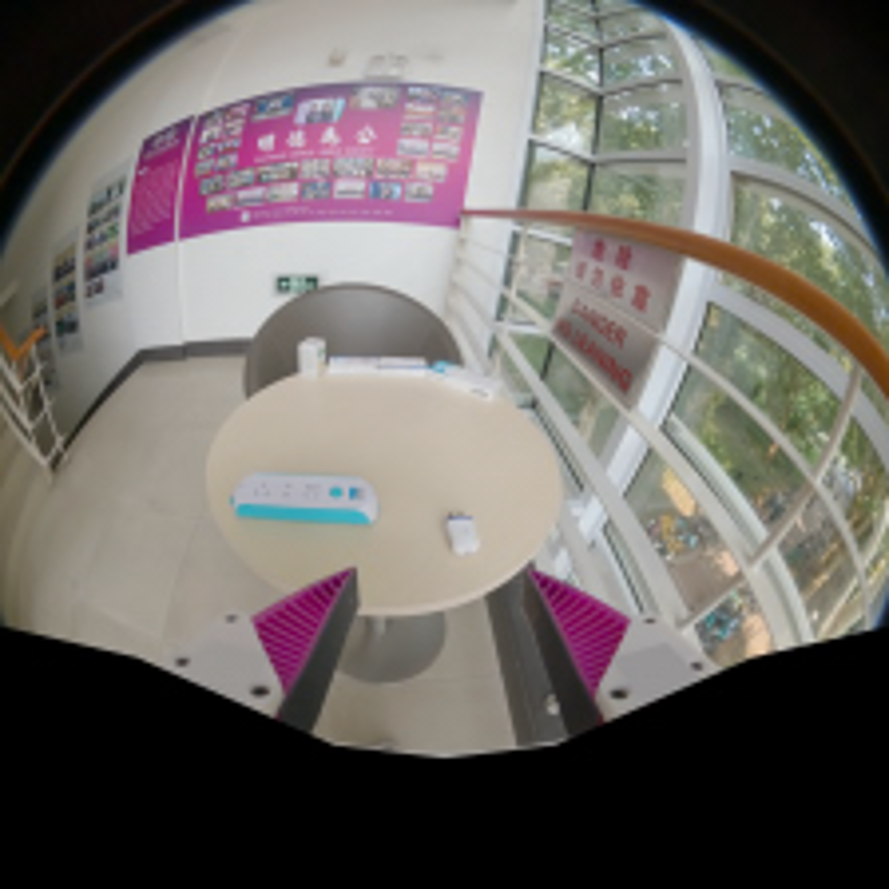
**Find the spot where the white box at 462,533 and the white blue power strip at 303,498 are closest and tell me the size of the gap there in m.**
~0.089m

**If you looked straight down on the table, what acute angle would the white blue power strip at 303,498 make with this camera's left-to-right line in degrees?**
~7°

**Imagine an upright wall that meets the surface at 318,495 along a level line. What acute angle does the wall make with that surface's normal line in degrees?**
~1°

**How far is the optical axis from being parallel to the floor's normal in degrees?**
~54°

